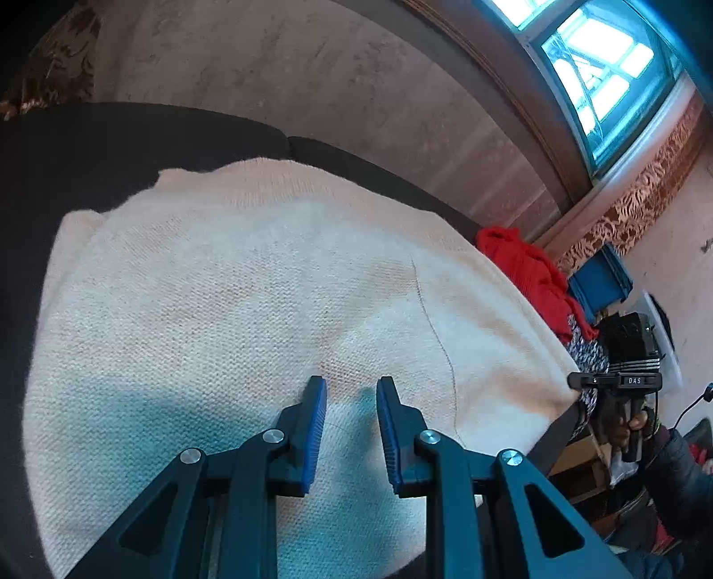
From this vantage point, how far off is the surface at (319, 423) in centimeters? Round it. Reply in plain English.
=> Close to 9 centimetres.
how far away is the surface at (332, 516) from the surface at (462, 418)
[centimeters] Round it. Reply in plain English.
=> About 11 centimetres.
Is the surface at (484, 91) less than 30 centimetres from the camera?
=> no
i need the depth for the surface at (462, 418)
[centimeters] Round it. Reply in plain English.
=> It's roughly 16 centimetres from the lens.
